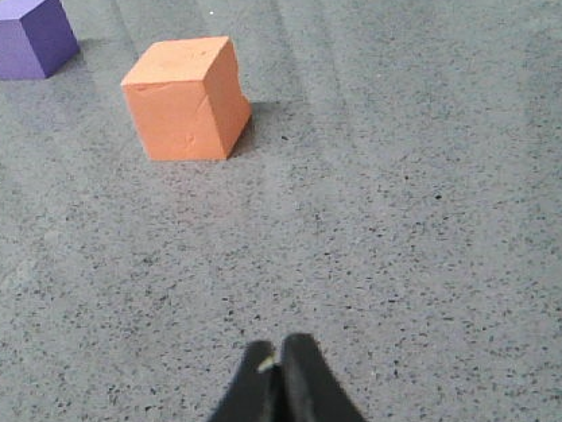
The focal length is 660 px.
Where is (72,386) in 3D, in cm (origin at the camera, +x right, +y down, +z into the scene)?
(-9.9, 8.3, 31.5)

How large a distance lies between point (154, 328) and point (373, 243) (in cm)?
12.0

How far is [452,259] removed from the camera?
0.320 m

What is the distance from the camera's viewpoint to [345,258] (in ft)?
1.111

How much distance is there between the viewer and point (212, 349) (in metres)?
0.311

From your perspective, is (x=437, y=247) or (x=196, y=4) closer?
(x=437, y=247)

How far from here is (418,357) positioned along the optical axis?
28.0cm

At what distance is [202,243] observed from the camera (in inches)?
14.88

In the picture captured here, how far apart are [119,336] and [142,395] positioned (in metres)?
0.044

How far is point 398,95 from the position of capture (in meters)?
0.457

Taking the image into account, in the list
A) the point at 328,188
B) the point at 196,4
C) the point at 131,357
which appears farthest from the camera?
the point at 196,4

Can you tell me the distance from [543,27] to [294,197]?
0.241m

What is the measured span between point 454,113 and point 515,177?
7.9 centimetres

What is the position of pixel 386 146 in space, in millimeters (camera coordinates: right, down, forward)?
(66, -40, 411)

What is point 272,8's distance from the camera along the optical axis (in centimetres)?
64.7

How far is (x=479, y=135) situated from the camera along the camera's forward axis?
15.63 inches

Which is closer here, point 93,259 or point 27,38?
point 93,259

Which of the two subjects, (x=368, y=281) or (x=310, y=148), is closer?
(x=368, y=281)

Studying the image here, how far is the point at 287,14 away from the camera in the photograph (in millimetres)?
624

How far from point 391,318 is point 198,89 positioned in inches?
7.86

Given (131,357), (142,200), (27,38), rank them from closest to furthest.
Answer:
1. (131,357)
2. (142,200)
3. (27,38)

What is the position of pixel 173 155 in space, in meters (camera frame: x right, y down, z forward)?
(-0.075, -0.038, 0.459)

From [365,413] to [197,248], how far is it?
5.88 inches
